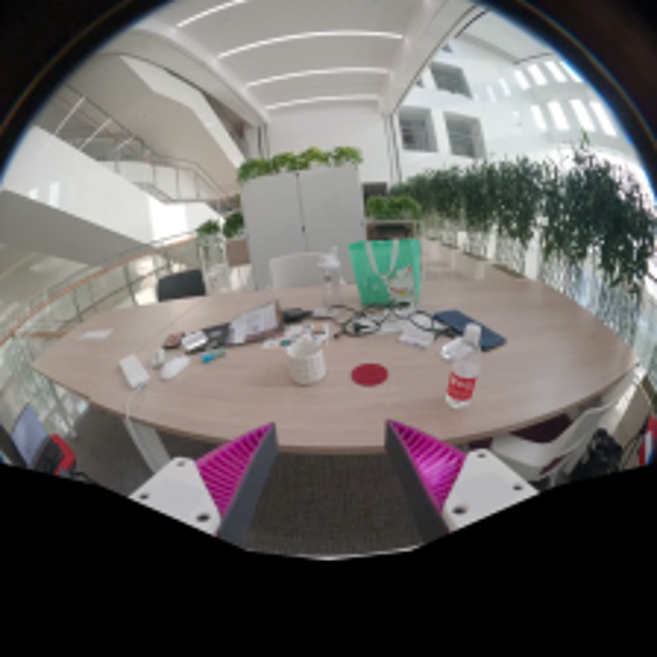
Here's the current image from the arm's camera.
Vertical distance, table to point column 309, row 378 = 0.018 m
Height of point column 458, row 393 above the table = 0.046 m
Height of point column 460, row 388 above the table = 0.060 m
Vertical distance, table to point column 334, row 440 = 0.000 m
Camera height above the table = 0.389 m
